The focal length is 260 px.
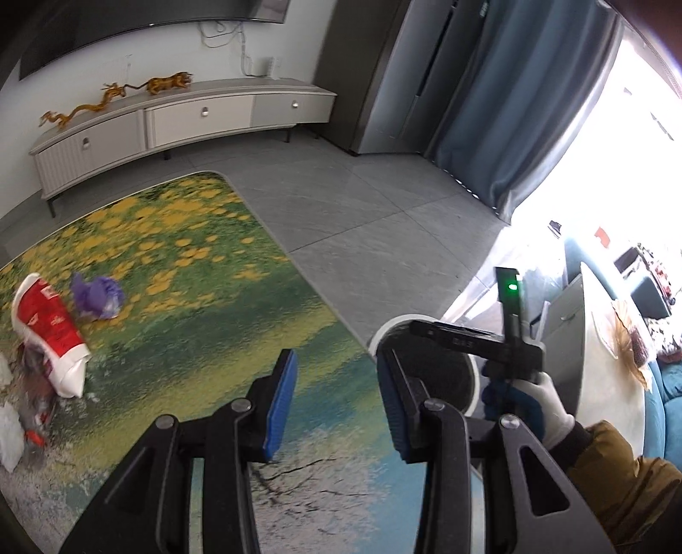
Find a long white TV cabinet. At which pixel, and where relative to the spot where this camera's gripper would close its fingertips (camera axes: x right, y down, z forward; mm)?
(179, 124), offset (-771, -831, 788)

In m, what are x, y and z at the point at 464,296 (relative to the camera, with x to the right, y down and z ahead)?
(0.528, 0.040, 1.000)

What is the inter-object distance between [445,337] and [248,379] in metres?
0.200

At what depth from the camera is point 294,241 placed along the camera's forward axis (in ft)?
3.052

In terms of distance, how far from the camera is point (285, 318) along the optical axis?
0.690 ft

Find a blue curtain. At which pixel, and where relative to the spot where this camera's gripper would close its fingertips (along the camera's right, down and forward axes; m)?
(524, 111), offset (1.288, -1.246, 1.006)

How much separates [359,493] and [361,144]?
170.0 cm

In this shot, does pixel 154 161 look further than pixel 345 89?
No

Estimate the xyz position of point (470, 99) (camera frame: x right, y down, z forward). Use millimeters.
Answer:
(987, -1394, 1374)

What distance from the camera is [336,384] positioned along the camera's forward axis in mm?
186

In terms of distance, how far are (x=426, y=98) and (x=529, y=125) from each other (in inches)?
30.12

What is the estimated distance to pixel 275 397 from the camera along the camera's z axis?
8.3 centimetres

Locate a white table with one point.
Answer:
(614, 384)

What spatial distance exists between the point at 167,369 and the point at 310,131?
1.948 m

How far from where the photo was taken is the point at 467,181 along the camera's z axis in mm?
1767

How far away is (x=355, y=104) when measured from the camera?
1331 mm

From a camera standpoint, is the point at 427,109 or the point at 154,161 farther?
the point at 427,109

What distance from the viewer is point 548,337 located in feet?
2.374

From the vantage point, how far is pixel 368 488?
14.1 cm

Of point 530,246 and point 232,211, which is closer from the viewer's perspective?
point 232,211
